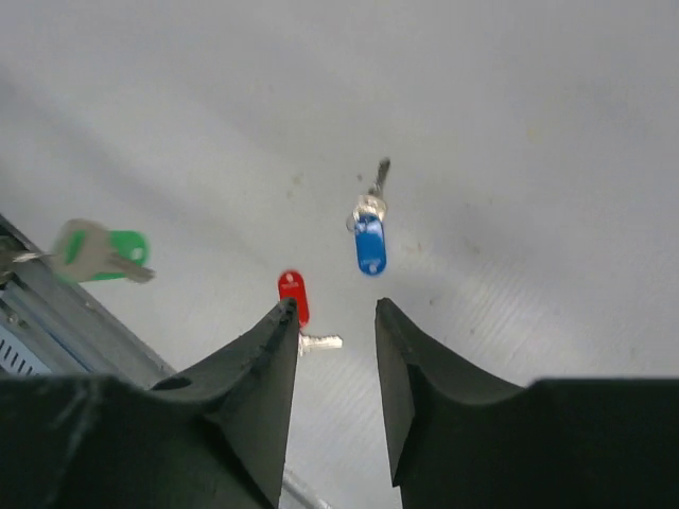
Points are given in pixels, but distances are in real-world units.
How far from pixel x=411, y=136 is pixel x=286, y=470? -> About 11.5 in apart.
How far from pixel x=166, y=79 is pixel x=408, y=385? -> About 15.1 in apart.
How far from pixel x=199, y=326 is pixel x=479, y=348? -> About 9.2 in apart.
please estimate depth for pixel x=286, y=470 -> It's roughly 13.6 in from the lens.
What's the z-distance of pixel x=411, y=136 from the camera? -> Pixel x=411, y=136 sits about 12.5 in away.
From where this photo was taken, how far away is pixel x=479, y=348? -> 12.1 in from the camera.
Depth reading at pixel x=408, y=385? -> Somewhere near 3.3 in.
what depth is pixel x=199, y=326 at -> The depth is 14.3 in.
